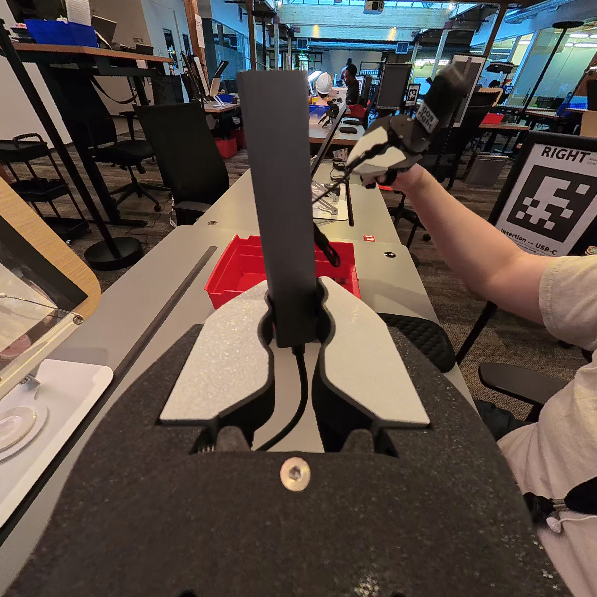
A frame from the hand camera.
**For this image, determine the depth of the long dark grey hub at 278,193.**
Close to 9.0 centimetres.

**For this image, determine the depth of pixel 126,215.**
Close to 250.7 centimetres.

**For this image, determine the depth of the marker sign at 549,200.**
Close to 63.2 centimetres.

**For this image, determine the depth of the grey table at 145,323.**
Close to 50.7 centimetres.

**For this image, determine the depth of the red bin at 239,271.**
Close to 61.9 centimetres.

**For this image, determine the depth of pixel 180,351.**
Close to 8.2 centimetres.

